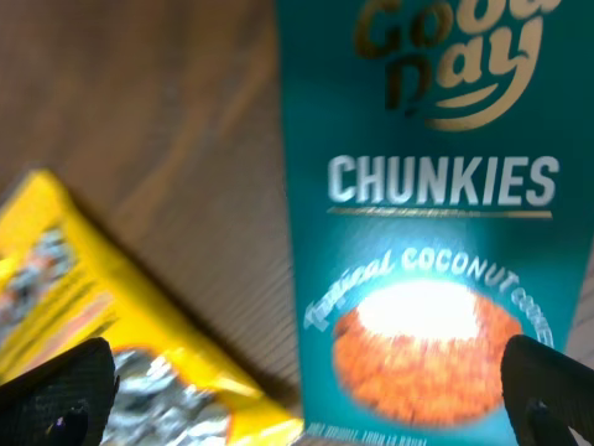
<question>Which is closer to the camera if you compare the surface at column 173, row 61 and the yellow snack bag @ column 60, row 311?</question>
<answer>the surface at column 173, row 61</answer>
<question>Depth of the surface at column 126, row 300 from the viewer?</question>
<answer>approx. 169 millimeters</answer>
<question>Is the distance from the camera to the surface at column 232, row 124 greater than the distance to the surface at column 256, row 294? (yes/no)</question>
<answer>no</answer>
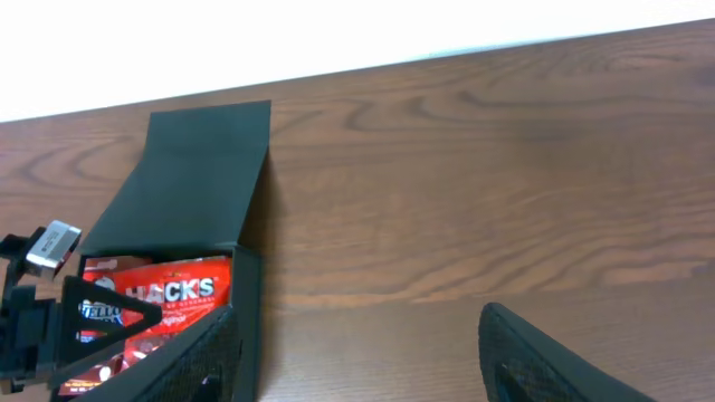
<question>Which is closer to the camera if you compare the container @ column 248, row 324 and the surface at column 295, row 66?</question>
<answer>the container @ column 248, row 324</answer>
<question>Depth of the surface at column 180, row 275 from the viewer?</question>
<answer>approx. 401 millimeters</answer>
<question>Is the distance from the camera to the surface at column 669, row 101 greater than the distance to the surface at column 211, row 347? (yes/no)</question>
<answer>yes</answer>
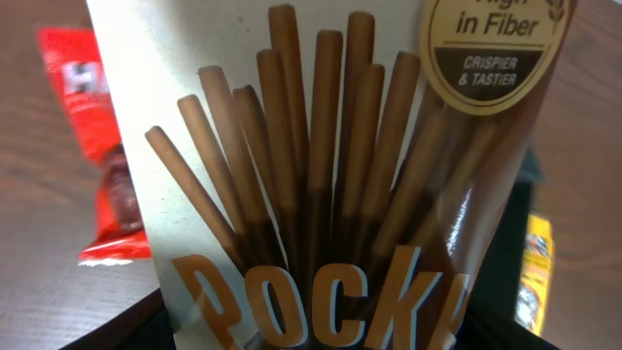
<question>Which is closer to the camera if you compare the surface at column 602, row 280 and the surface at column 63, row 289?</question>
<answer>the surface at column 63, row 289</answer>
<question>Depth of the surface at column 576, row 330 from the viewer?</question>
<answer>approx. 359 millimeters</answer>
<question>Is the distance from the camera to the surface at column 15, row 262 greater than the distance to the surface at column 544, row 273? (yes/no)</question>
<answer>no</answer>
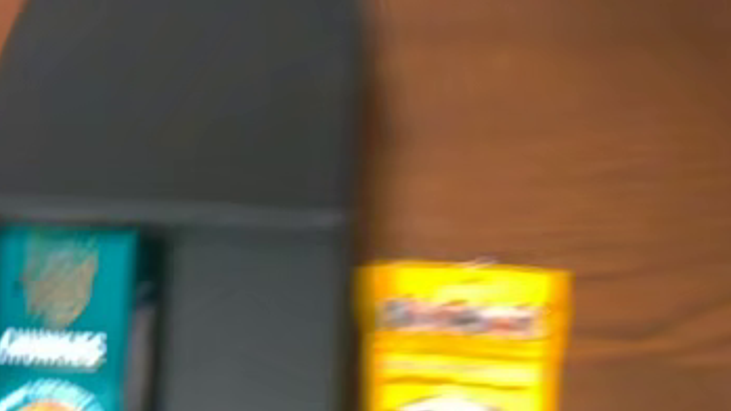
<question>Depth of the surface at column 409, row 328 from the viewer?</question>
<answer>approx. 381 millimeters</answer>
